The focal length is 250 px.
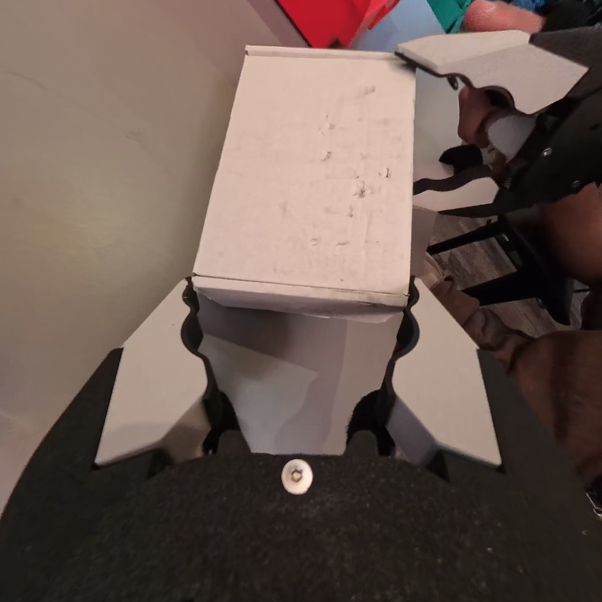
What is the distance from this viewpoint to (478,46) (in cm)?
13.4

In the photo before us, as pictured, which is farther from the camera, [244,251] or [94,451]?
[244,251]

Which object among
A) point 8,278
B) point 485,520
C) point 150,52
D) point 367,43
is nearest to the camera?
point 485,520

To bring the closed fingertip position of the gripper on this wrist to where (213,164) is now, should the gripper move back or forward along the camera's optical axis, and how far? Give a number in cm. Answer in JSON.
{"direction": "forward", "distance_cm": 2.9}

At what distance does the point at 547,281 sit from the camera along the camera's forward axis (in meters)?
0.362

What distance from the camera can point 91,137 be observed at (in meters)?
0.146

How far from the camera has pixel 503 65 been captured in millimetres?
137

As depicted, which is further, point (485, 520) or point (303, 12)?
point (303, 12)

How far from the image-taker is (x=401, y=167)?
13.5 cm

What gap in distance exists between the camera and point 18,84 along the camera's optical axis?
133 mm

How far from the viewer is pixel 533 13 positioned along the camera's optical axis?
0.483 ft

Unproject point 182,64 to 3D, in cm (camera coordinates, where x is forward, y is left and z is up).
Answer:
(18.1, 8.5, 16.9)

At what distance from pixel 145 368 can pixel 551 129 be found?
0.257 metres

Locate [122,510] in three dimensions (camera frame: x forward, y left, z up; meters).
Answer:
(0.046, 0.032, -0.038)

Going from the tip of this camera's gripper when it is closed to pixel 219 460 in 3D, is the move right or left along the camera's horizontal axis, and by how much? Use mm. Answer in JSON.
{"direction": "left", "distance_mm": 17}

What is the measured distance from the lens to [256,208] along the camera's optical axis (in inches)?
5.14

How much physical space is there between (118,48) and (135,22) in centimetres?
2.6

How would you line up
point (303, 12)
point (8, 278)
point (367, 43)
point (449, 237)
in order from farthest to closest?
point (449, 237) → point (367, 43) → point (303, 12) → point (8, 278)

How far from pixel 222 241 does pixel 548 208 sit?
1.356ft

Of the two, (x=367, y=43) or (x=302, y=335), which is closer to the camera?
(x=302, y=335)

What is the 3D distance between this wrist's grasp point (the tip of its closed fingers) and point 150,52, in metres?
0.185

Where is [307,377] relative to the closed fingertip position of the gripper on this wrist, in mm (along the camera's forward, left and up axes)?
(44, -5, -74)

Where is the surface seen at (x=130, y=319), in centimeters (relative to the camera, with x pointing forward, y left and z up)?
(14.3, 9.6, -1.1)

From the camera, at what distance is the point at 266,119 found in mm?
146

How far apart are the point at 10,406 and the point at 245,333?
0.376 ft

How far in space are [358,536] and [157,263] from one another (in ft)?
0.528

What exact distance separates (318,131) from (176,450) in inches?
6.29
